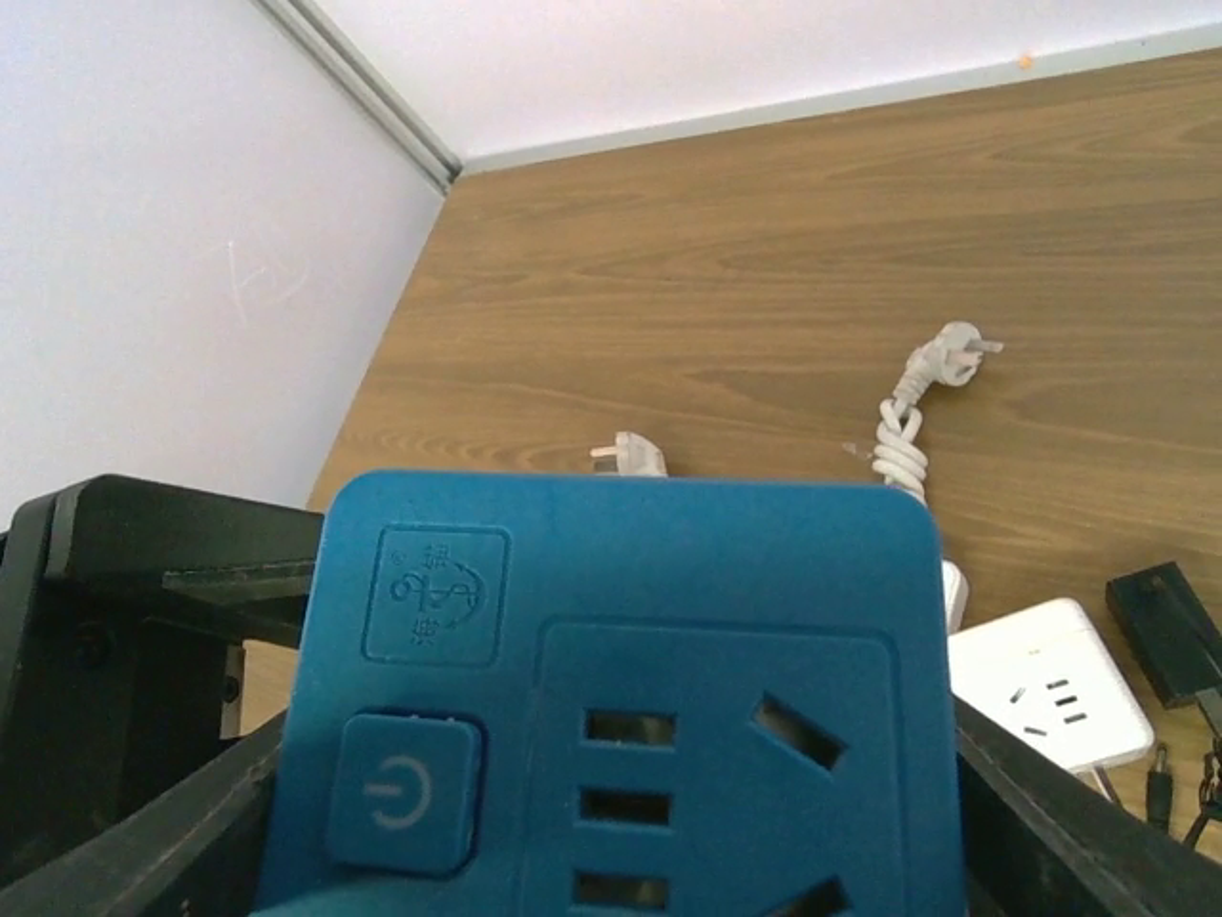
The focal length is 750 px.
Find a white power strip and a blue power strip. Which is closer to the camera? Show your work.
White power strip: pixel (1037, 669), depth ≈ 28.0 cm
Blue power strip: pixel (587, 696), depth ≈ 6.8 cm
Depths: 6.8 < 28.0
Closer: blue power strip
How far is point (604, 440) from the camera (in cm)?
51.1
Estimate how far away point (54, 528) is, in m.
0.120
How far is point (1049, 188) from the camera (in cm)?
42.1
